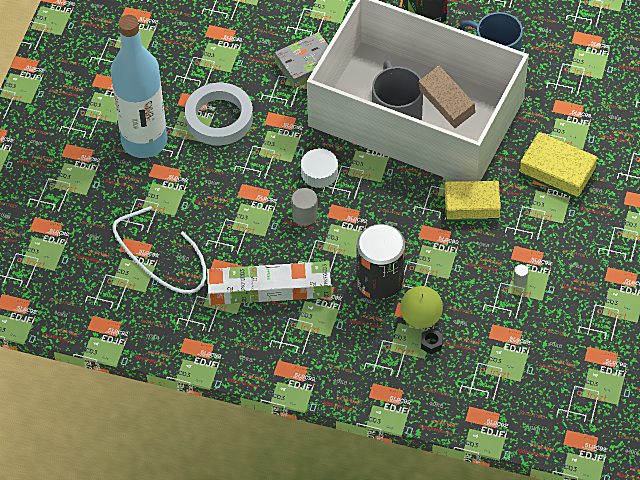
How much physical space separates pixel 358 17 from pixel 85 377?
3.269 ft

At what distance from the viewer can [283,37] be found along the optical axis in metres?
3.656

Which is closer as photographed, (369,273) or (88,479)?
(369,273)

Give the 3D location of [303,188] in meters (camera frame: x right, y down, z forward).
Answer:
(-0.026, -0.082, 3.424)

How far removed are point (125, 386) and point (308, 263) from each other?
0.885 m

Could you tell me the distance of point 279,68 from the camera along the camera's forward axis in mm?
3618

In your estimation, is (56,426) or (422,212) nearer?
(422,212)

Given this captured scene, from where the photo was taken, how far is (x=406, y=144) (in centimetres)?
346.6

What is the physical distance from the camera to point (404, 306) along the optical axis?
3.303 metres

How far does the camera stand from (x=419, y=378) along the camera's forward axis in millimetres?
3286

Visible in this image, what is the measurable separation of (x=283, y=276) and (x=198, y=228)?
0.182 metres

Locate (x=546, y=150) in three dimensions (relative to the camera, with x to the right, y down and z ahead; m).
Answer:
(0.364, -0.144, 3.474)

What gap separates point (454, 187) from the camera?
343.9 cm

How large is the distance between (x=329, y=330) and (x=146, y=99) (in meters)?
0.465

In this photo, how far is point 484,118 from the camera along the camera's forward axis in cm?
355.2

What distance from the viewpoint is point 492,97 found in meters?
3.576

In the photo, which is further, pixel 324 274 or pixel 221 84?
pixel 221 84
